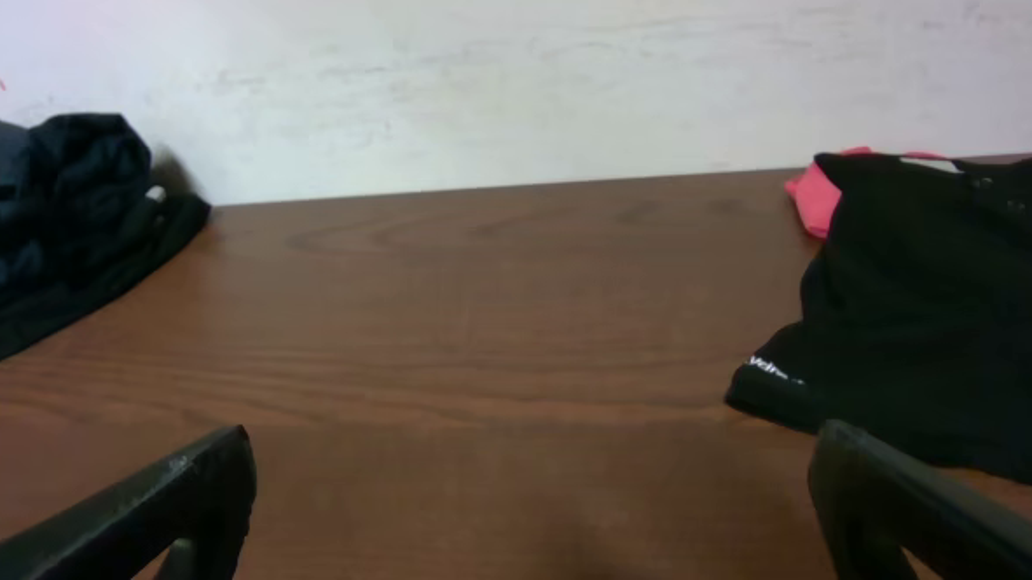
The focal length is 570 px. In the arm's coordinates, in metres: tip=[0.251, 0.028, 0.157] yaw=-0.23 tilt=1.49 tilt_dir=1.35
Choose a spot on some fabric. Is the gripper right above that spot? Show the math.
Fabric: pixel (935, 352)
Where the gripper would land: below the image
Offset right in the image ≈ 0.210 m
Offset up in the image ≈ 0.190 m
Image right, in the arm's axes = (cos(yaw), sin(yaw)) = (cos(-0.23), sin(-0.23)) = (0.974, -0.228)
Image up, in the arm's axes = (-sin(yaw), cos(yaw)) = (0.228, 0.974)
Move = offset right × image right + offset up × image up = 0.210 × (0.974, -0.228) + 0.190 × (0.228, 0.974) = (0.248, 0.137) m
New position = tip + move = (0.251, 0.028) + (0.248, 0.137) = (0.499, 0.165) m
Length of the move = √(0.248² + 0.137²) = 0.283 m
Lined up (within 0.02 m)? 0.283 ≥ 0.02, so no
